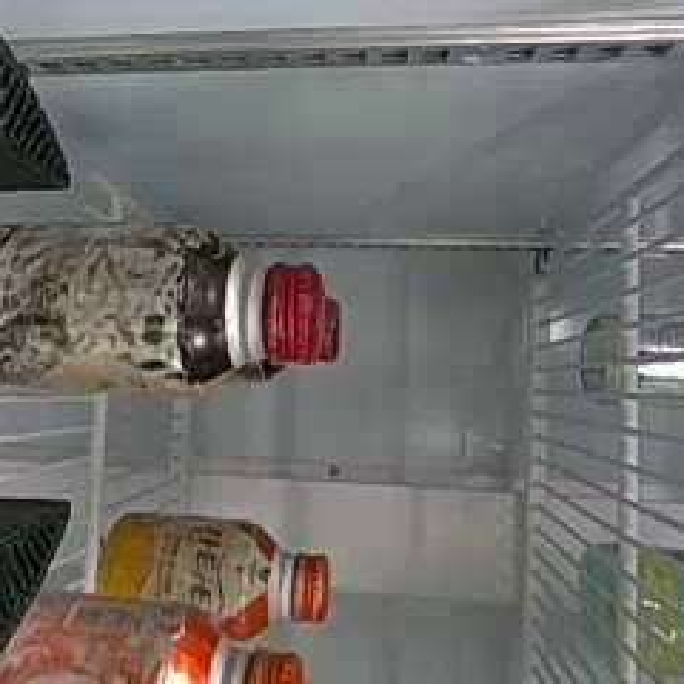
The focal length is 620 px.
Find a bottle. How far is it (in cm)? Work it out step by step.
Location: (209, 562)
Edge pixels: (112, 536), (325, 609)
Apparent size = sqrt((325 - 112)^2 + (609 - 536)^2) = 225 px
True size ≈ 12.7 cm
Distance = focal length * true size / apparent size = 620 * 12.7 / 225 = 35.0 cm
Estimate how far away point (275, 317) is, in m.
0.219
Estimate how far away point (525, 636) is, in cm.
45.4
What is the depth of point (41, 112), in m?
0.161
